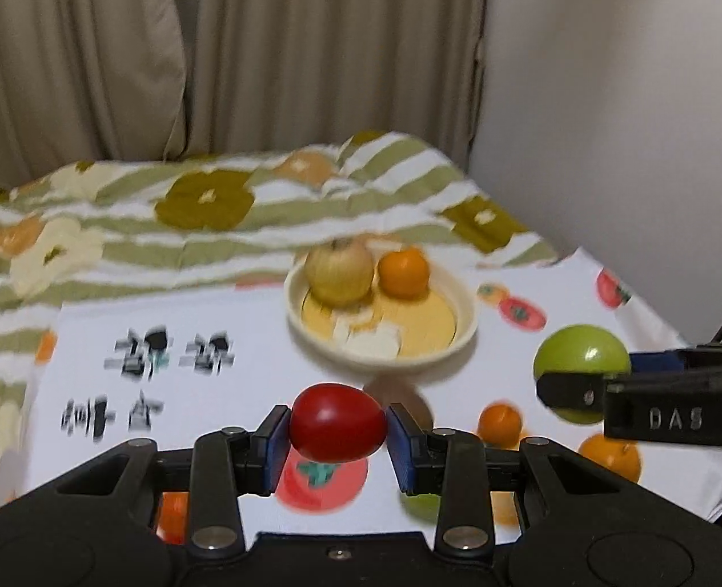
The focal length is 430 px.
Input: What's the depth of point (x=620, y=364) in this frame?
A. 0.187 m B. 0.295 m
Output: A.
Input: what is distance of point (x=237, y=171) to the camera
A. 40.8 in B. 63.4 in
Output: A.
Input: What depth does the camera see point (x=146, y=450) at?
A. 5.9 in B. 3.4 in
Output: B.
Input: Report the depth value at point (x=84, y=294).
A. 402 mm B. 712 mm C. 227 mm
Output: B.
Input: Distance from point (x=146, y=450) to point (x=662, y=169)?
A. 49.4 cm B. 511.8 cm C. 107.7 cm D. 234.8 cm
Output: C.
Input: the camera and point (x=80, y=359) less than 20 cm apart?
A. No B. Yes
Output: A.
